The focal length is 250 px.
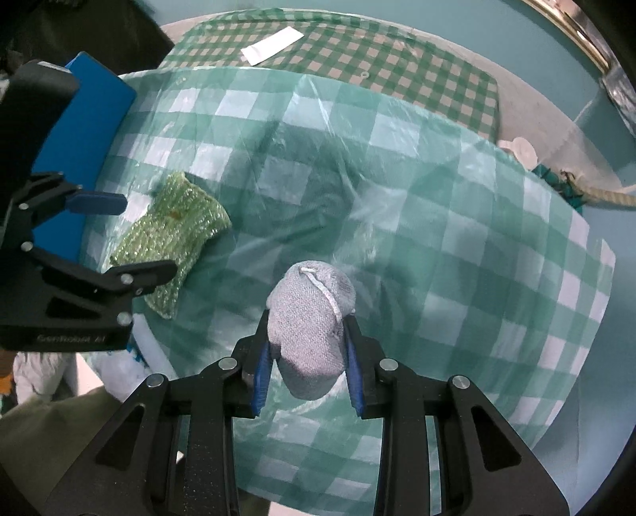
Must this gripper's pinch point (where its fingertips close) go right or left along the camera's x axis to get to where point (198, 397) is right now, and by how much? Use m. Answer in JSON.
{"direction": "left", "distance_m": 0.032}

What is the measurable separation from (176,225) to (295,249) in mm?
96

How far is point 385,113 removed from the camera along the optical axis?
0.16 meters

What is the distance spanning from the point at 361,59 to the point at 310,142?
0.59 meters

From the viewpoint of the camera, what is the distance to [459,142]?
0.15 m

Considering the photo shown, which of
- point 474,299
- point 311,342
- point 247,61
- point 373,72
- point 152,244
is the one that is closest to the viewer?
point 311,342

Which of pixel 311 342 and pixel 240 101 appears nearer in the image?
pixel 311 342

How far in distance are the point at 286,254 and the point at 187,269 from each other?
0.252 feet

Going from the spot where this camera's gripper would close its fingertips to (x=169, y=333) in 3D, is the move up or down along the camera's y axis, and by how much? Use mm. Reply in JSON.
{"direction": "down", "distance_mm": 30}

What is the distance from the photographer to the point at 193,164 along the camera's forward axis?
0.605ft

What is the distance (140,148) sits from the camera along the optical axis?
198 millimetres

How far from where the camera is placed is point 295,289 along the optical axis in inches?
3.82

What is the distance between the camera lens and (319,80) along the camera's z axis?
17.0cm

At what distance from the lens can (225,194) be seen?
178 mm

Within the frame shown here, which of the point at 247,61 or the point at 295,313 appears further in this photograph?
the point at 247,61

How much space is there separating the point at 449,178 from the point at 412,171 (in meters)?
0.03

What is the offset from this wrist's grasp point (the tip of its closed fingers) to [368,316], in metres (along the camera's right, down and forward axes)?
(0.039, 0.003, 0.028)

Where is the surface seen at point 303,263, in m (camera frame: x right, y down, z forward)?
(-0.002, 0.003, 0.103)

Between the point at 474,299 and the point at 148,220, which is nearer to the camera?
the point at 474,299

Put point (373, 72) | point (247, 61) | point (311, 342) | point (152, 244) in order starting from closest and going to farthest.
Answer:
point (311, 342), point (152, 244), point (373, 72), point (247, 61)

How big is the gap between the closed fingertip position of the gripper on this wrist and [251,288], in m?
0.06

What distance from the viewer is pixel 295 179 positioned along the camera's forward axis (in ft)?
0.56

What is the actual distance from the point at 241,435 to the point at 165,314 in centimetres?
12.3

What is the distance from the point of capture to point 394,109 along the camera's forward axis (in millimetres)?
159

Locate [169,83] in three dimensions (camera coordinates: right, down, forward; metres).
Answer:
(-0.162, -0.203, 0.198)

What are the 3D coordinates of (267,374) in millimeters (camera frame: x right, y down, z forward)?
(-15, 45, 85)

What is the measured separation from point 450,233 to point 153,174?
25.8cm
